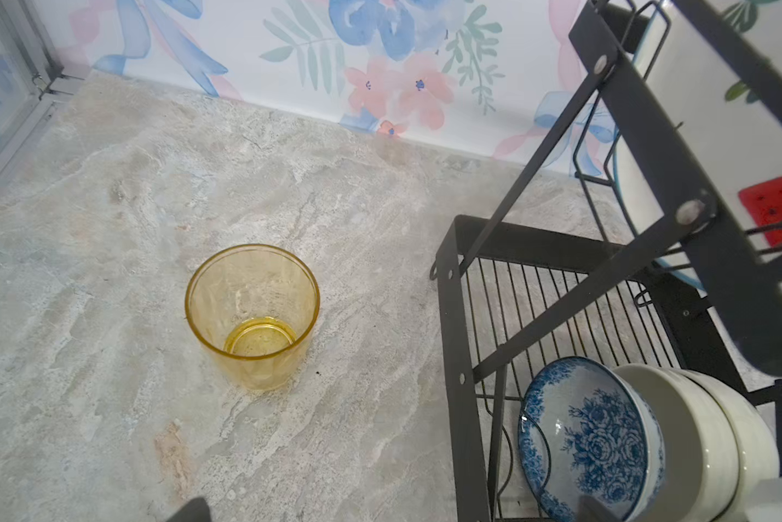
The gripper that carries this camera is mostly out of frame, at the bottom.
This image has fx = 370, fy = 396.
Query: What is the lateral distance, with direction, from the gripper tips to the blue bowl located at (592, 441)? No need to be exact.
Result: 17cm to the right
Query: In order to align with the white bowl located at (718, 452), should the arm translate left or right?
Result: right
Query: how far should the hand go to the side and up or down to be in front of the strut located at (586, 293)
No need to be exact.
Result: 9cm to the right / 1cm up
Query: Do you know how far the fingertips are from the amber tumbler located at (251, 315)? No need to be exact.
Result: 27cm
